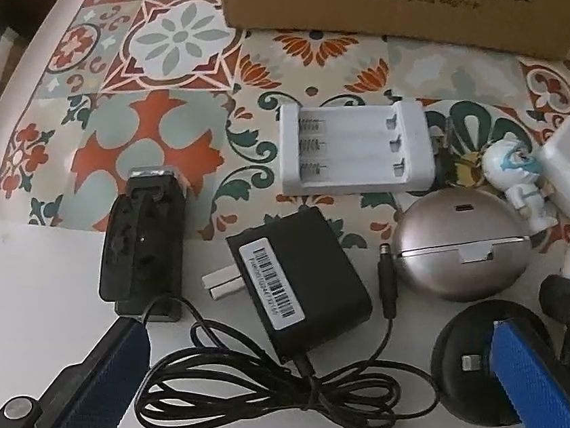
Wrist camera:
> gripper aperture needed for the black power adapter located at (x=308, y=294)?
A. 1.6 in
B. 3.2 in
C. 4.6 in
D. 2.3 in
A
